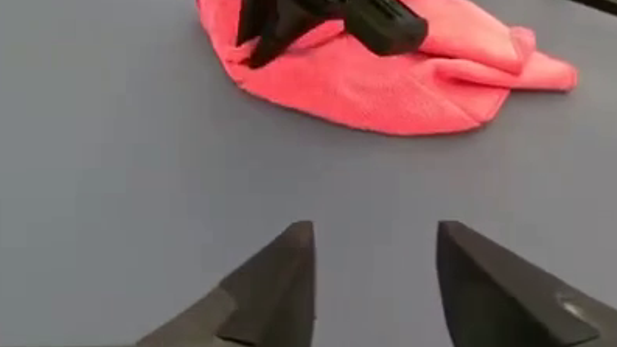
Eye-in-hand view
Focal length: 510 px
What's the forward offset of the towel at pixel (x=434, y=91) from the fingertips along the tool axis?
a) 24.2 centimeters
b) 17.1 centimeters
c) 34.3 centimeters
a
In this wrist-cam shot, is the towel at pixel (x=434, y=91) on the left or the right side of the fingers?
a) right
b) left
a
